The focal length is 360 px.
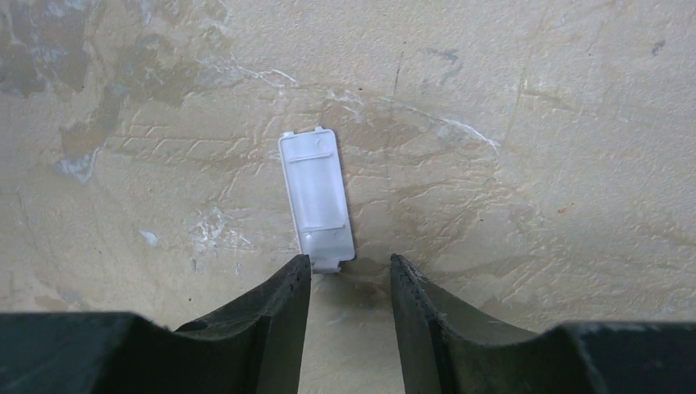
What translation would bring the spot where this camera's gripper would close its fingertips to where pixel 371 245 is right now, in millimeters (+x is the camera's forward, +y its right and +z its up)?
(5, 9, 8)

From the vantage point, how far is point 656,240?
0.14 m

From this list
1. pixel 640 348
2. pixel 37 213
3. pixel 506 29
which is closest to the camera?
pixel 640 348

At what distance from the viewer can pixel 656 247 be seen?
0.14 meters

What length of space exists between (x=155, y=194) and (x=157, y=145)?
0.02 metres

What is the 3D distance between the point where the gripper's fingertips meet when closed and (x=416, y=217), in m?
0.03

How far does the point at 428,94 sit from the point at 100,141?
0.481 feet

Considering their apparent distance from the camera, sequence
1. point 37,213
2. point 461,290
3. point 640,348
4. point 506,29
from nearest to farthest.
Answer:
point 640,348, point 506,29, point 461,290, point 37,213

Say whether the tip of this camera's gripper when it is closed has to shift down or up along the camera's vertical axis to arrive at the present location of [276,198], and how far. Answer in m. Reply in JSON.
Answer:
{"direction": "up", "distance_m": 0.028}

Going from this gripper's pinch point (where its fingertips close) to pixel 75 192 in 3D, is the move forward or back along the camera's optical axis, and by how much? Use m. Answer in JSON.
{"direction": "forward", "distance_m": 0.020}

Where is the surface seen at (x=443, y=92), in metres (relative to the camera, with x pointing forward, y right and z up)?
(0.136, 0.034, 0.042)

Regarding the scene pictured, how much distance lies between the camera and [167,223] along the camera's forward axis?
16.5 cm

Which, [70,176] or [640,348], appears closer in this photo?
[640,348]

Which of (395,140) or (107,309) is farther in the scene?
(107,309)

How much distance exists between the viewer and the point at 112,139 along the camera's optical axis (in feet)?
0.52

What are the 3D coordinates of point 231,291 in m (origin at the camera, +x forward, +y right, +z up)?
(0.168, -0.058, -0.042)

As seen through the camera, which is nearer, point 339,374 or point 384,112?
point 384,112

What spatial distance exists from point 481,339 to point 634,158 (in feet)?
0.37

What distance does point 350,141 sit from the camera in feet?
0.47

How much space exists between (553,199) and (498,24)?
6.9 centimetres

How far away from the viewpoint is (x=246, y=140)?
0.15m

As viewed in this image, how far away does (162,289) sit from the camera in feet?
0.57

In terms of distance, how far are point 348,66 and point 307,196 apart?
2.16 inches

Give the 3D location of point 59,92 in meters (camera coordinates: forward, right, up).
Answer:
(0.159, -0.133, 0.049)

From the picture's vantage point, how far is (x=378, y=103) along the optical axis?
14.0 centimetres

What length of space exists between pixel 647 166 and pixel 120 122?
0.22 m

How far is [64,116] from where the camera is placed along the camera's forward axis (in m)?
0.16
